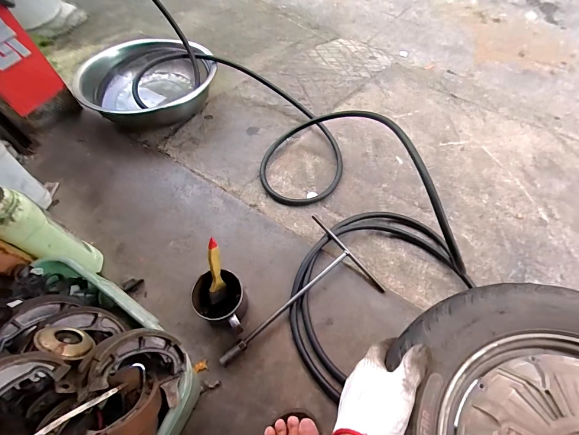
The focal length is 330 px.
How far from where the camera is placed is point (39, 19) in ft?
4.66

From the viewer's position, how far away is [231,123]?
2.909 feet

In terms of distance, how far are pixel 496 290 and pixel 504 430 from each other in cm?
15.4

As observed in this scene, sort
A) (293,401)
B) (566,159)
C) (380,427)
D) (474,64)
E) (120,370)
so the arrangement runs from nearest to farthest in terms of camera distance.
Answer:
(380,427) < (120,370) < (293,401) < (566,159) < (474,64)

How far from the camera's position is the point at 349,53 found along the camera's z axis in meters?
1.24

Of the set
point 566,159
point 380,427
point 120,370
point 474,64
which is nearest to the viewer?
point 380,427

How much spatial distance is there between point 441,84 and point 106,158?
1.10 metres

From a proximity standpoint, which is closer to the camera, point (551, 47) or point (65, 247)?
point (65, 247)

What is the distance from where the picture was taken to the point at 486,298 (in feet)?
1.33

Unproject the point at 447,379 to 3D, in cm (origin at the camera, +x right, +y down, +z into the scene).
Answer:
(17.4, 17.8, 36.8)

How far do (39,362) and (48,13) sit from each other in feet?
5.70

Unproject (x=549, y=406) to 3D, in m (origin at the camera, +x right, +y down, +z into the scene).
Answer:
(0.259, 0.189, 0.332)

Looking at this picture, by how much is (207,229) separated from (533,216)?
2.362 feet

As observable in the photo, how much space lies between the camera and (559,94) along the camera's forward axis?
119.6 cm

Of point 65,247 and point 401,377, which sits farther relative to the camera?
point 65,247

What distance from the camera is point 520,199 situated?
2.538ft

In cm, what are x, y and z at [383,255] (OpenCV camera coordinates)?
(19.1, 7.7, 67.5)

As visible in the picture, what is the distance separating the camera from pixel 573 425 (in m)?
0.32

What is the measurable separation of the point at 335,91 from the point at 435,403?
878 millimetres

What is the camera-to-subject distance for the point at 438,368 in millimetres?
369

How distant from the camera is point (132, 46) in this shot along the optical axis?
92.1 centimetres

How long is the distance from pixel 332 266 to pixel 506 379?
32.3 cm

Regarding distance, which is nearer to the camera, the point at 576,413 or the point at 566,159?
the point at 576,413
